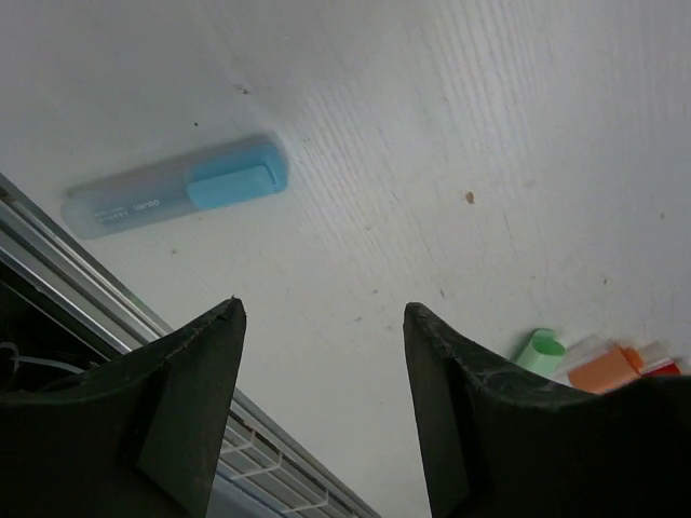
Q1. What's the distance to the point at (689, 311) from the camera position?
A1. 261 millimeters

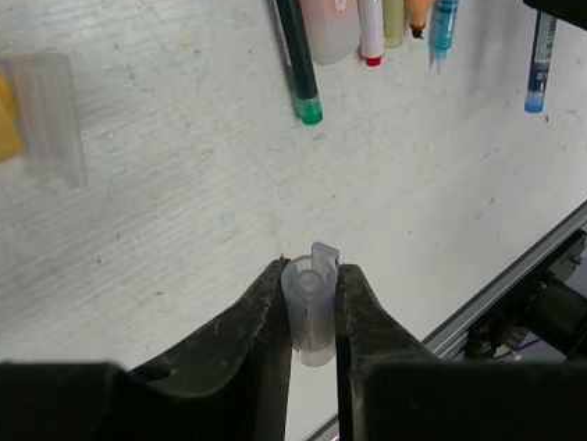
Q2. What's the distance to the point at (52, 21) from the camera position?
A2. 156 millimeters

